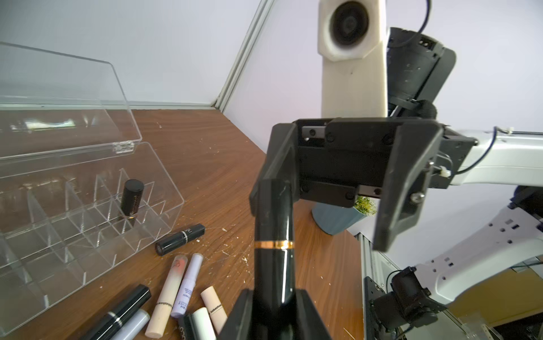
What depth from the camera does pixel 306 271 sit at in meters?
0.422

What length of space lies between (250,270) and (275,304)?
0.287 m

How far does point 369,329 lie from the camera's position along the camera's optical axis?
0.411 m

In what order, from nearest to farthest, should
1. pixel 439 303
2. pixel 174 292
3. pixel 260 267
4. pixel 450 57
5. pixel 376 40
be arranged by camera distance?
pixel 260 267, pixel 376 40, pixel 450 57, pixel 174 292, pixel 439 303

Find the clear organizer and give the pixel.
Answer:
(164,189)

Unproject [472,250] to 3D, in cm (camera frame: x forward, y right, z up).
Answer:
(33.9, 35.8, -10.8)

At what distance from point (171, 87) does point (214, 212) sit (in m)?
0.388

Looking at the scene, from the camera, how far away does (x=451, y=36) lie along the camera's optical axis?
457 millimetres

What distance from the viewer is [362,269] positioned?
56.1 centimetres

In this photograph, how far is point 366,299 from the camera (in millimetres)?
474

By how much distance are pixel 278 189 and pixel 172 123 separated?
50.4cm

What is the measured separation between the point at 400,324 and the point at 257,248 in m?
0.512

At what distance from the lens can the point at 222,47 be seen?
22.89 inches

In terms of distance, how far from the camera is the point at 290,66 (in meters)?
0.622

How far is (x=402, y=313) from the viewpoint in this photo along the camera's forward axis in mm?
408

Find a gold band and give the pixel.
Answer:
(274, 245)

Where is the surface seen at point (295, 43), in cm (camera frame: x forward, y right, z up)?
(59.4, 7.5, 41.2)

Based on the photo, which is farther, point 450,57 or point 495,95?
point 495,95

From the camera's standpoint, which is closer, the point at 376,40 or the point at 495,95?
the point at 376,40
